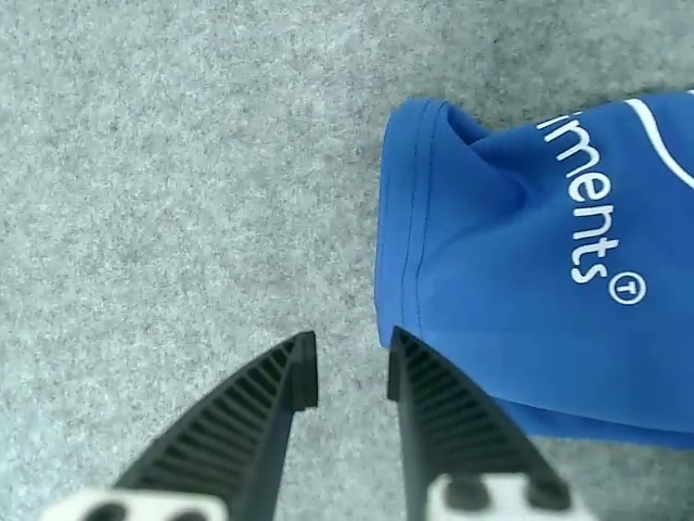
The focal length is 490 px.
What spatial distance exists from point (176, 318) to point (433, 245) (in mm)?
135

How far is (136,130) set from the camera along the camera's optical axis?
0.819ft

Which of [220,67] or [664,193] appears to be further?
[220,67]

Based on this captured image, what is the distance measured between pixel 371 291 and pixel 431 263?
4.2 centimetres

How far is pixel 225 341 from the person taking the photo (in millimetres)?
241

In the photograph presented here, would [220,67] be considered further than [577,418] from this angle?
Yes

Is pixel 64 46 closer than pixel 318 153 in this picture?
No

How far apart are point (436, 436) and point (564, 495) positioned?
24 millimetres

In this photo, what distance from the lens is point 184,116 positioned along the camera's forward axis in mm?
244

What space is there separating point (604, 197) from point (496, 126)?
0.054 metres

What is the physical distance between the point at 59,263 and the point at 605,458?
27.9 cm

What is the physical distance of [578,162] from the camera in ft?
0.633

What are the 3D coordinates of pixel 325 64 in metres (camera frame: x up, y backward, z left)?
(0.092, -0.229, 0.009)

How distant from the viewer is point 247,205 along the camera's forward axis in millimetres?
238

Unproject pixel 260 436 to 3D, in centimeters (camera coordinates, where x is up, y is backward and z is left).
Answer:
(-3.3, -9.3, 1.6)

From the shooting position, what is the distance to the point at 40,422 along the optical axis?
0.264 m

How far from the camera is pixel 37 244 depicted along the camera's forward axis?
0.862 feet

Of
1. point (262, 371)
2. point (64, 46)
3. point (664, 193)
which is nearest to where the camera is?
point (262, 371)

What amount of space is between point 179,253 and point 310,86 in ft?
0.342

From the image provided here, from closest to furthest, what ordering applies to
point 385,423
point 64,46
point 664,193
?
1. point 664,193
2. point 385,423
3. point 64,46

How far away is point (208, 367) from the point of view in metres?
0.243

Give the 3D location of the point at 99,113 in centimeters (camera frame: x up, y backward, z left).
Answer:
(7.6, -25.4, 12.7)

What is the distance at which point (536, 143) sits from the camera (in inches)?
7.68
